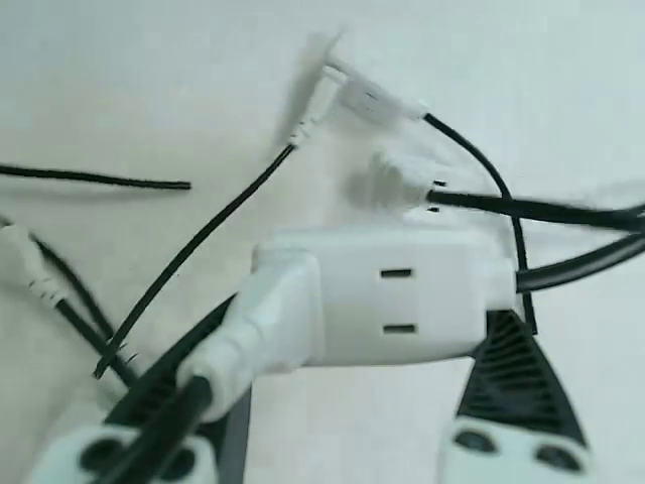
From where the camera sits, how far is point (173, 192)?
22.2cm

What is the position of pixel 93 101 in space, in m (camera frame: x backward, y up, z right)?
(-0.225, 0.070, -0.118)

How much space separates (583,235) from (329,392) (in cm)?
15.7

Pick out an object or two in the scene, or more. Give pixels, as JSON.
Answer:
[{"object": "held outlet block", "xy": [403, 304]}, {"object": "white plug", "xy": [267, 327]}]

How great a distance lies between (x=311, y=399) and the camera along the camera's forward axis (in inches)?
8.30

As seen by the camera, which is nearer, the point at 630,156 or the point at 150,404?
the point at 150,404

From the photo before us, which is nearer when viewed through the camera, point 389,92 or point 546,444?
point 546,444

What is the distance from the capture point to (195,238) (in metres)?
0.22

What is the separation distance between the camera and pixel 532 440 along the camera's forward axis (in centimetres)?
8.8

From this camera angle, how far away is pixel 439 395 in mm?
218

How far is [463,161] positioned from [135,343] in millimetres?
186

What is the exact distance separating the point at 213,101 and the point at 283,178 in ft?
0.18

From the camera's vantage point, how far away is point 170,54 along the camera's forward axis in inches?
9.22

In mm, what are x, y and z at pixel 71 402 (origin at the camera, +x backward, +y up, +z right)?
(-200, -71, -115)

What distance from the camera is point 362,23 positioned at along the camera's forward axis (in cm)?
25.1

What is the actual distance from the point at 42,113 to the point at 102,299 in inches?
3.81

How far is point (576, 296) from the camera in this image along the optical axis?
236mm

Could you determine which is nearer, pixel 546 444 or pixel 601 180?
pixel 546 444
